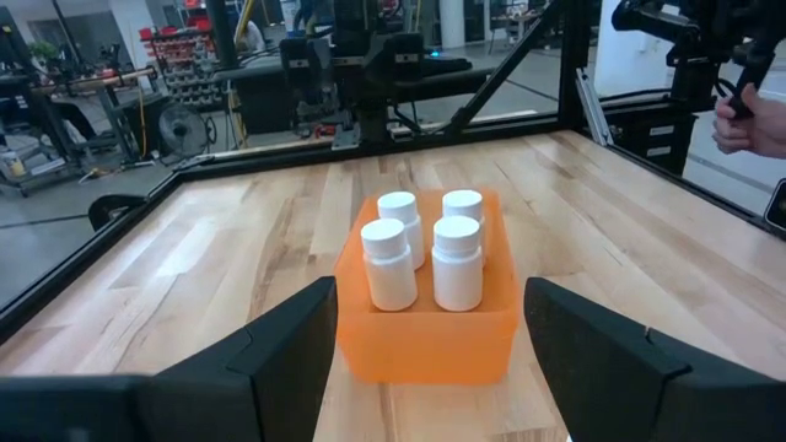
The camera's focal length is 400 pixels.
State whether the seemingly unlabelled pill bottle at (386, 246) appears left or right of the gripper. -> From what I can see, left.
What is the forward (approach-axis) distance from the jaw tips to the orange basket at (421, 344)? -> That'd be 11.4cm.
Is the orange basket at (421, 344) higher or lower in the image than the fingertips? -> In the image, the orange basket at (421, 344) appears lower than the fingertips.
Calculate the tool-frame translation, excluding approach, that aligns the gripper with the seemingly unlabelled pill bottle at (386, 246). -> It's 1.9cm left and 6.5cm down in the gripper's frame.
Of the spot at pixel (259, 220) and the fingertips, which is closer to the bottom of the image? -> The fingertips are nearer the bottom of the image than the spot at pixel (259, 220).
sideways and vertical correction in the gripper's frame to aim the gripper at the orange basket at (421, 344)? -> In the end effector's frame, pointing the fingers straight at the orange basket at (421, 344) calls for a shift of 0.6cm right and 10.2cm down.
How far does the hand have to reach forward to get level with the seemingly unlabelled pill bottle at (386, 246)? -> It's 18.7cm.
